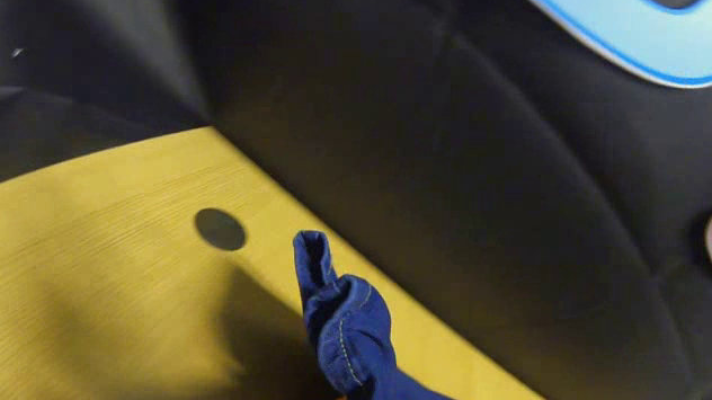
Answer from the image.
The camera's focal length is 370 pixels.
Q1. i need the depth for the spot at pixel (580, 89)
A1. 190 millimeters

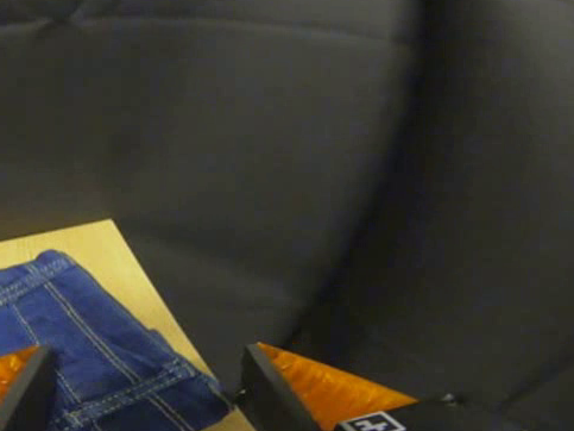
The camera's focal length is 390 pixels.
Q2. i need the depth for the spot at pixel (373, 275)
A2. 429 millimeters

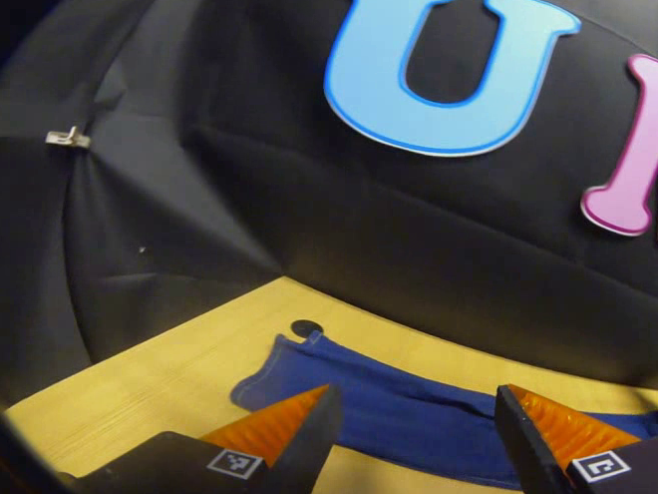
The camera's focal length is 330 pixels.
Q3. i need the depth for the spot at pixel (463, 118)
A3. 344 millimeters

